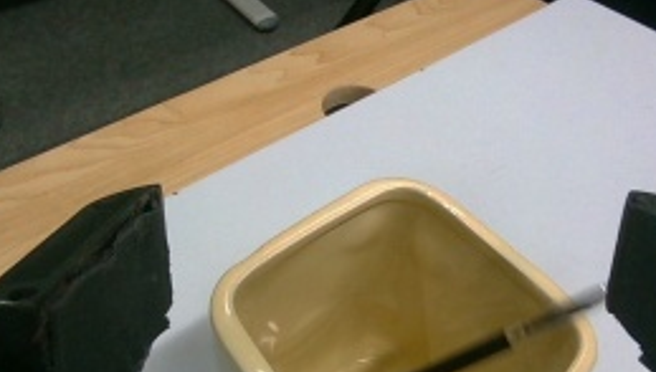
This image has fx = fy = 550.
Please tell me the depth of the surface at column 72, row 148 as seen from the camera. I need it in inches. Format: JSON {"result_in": 14.2}
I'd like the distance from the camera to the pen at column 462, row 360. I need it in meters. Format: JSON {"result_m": 0.169}
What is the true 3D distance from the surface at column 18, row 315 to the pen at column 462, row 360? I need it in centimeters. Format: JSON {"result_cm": 13.7}
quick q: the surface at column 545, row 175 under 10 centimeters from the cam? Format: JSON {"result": false}
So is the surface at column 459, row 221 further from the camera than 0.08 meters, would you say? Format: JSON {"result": true}
